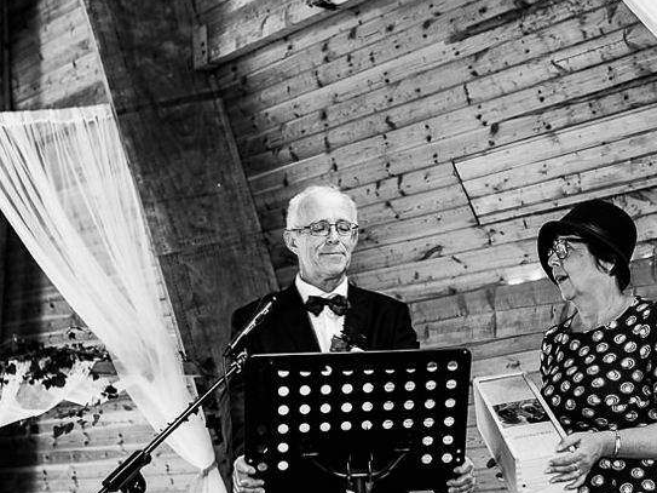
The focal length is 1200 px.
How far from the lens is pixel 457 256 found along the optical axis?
4.60 meters

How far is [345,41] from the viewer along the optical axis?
4.70 meters

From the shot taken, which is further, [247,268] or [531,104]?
[247,268]

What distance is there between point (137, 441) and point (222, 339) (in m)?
1.23

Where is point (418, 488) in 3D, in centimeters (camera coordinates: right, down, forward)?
(18, 49, 244)

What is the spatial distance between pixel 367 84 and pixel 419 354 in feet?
8.31

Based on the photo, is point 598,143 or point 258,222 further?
point 258,222

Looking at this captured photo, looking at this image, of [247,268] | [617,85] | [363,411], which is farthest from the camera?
[247,268]

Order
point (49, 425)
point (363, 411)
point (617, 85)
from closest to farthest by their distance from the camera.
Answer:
point (363, 411)
point (617, 85)
point (49, 425)

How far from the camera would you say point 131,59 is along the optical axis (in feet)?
16.9

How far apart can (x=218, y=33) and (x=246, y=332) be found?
2.70 m

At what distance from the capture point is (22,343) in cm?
531

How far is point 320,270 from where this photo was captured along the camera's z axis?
2.74 m

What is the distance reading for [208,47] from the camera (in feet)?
16.9

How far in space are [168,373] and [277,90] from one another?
49.6 inches

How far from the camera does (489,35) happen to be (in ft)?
14.0

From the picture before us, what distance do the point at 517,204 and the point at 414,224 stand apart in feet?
1.64

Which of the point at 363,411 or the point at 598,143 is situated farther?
the point at 598,143

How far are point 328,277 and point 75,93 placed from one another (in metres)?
3.76

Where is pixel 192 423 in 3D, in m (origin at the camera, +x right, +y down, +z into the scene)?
(-0.56, 0.72, 4.93)

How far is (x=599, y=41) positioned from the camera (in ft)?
13.0

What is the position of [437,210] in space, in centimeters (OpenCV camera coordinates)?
(42, -14, 460)

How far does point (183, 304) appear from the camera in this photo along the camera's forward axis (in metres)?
5.12
